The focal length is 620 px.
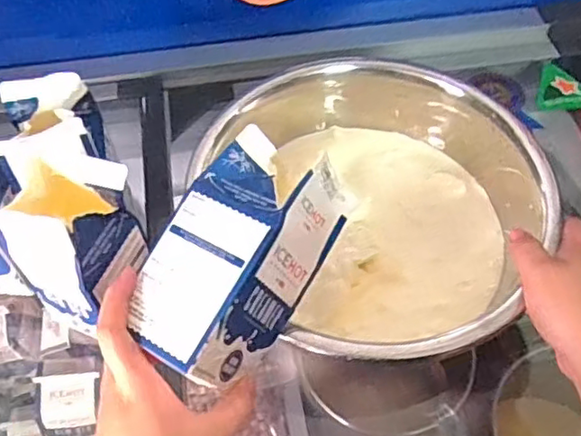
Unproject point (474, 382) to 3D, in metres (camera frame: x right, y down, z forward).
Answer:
(0.201, 0.179, 0.674)

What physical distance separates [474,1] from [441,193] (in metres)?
0.313

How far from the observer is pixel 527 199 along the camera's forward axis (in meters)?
0.507

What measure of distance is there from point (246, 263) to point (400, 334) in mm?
192

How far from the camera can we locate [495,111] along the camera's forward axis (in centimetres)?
53.5

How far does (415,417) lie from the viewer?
2.187 feet

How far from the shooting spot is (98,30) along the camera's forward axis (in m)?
0.812

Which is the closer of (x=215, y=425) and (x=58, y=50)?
(x=215, y=425)

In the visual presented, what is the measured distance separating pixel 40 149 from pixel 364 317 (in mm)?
282

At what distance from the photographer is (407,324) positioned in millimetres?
500

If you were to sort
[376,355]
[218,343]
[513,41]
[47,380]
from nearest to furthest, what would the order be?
[218,343] → [376,355] → [47,380] → [513,41]

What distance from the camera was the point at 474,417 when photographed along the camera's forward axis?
670 millimetres

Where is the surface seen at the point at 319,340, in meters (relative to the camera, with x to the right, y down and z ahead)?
(0.020, 0.083, 0.420)

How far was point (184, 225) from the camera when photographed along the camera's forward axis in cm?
38.2

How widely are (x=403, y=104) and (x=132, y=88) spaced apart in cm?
30.8

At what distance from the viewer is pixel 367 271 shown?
1.712 feet

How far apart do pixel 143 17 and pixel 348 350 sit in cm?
57.1

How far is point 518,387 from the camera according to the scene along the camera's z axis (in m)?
0.644

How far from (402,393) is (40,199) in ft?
1.415

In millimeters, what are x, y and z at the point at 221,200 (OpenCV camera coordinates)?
(-43, -11, 386)

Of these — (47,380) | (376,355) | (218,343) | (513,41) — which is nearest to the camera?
(218,343)

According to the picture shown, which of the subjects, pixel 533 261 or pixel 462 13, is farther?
pixel 462 13

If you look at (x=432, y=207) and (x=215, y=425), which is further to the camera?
(x=432, y=207)
